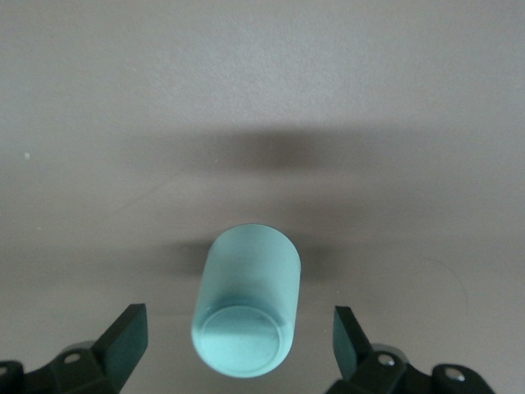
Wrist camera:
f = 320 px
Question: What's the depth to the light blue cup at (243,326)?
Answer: 16.1 cm

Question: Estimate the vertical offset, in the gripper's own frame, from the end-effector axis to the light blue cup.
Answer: Down 0.5 cm

